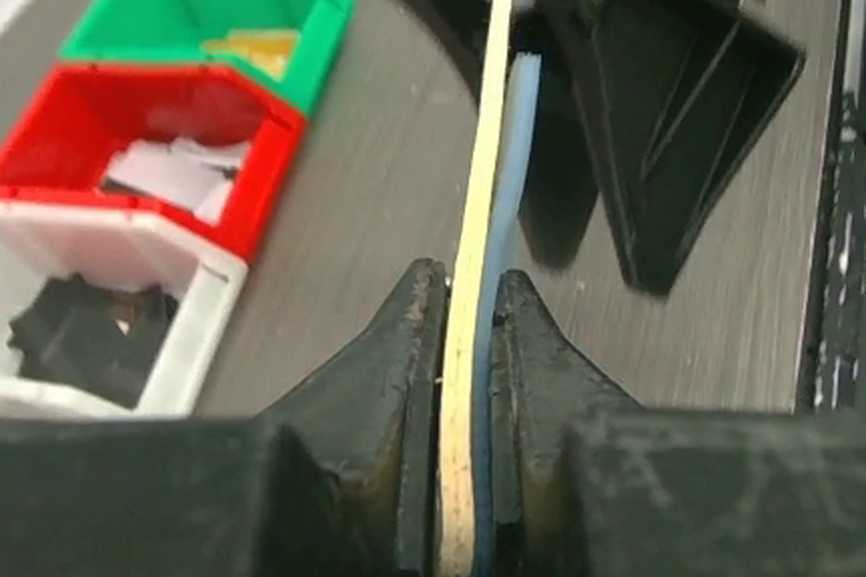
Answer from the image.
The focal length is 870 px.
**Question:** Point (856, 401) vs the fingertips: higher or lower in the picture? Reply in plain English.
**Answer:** Point (856, 401) is lower in the picture.

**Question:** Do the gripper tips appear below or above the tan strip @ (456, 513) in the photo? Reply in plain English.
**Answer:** The gripper tips appear above the tan strip @ (456, 513) in the photo.

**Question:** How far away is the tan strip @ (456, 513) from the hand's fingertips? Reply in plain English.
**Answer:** The tan strip @ (456, 513) is 6.4cm away.

